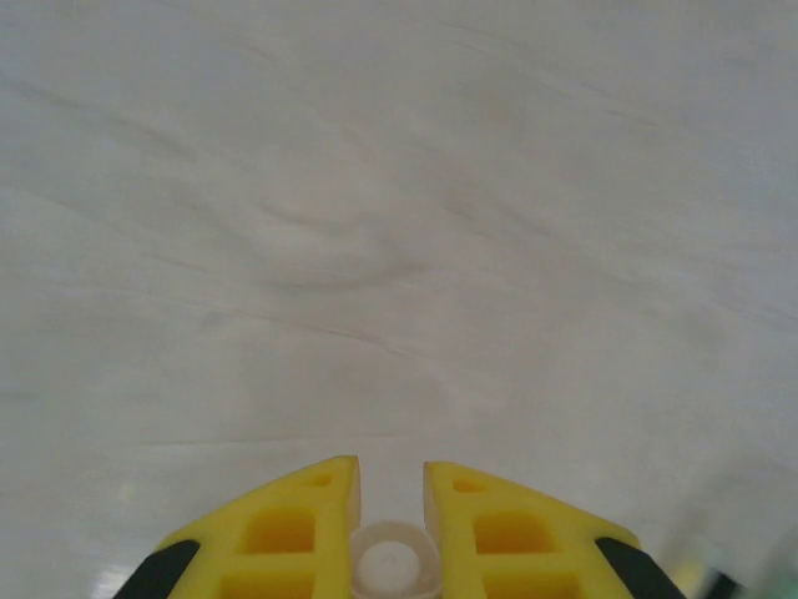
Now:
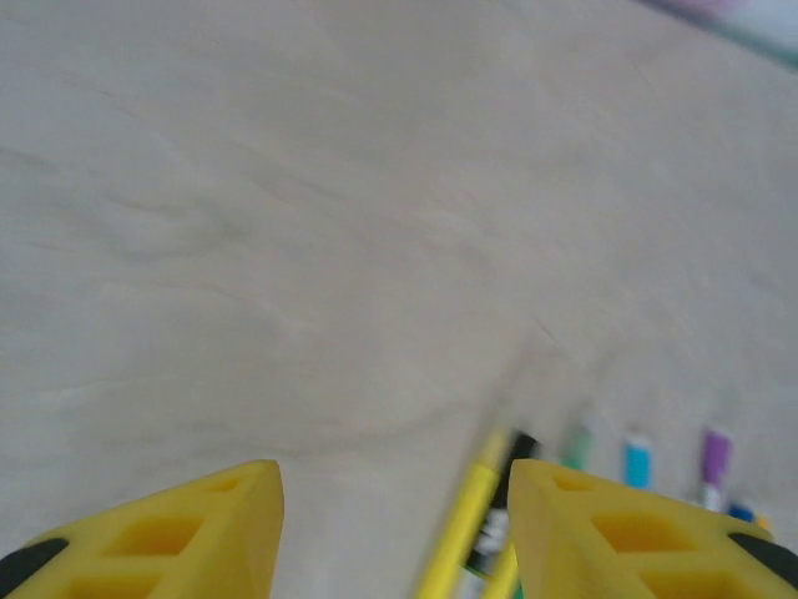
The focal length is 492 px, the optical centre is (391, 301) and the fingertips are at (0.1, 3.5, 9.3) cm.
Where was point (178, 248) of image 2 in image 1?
[329, 279]
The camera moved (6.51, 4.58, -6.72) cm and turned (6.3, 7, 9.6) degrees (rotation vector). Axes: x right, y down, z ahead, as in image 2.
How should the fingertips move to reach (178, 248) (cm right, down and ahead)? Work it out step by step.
Match in image 1: (329, 279)
Lens distortion: small
With the camera's turn undone = (329, 279) rotated by (-6.3, -7, -9.6) degrees = (268, 349)
Shift in y = 349 - 248 = 101 px
Pixels from centre = 349 - 301 = 48 px
Depth = (focal length · move down - pixels from centre · move ahead) / shift = (492 · 4.58 - 48 · (-6.72)) / 101 = (2253.36 - (-322.56)) / 101 = 2575.92 / 101 = 25.5 cm
Right of the camera = (x - centre x) · depth / focal length = (178 - 391) · 25.5 / 492 = -11.0 cm
Down from the camera = (y - centre y) · depth / focal length = (248 - 301) · 25.5 / 492 = -2.7 cm
Offset = (right, down, depth) - fingertips = (-11.0, -2.7, 25.5) - (0.1, 3.5, 9.3) = (-11.1, -6.2, 16.2) cm
Between the fingers? no
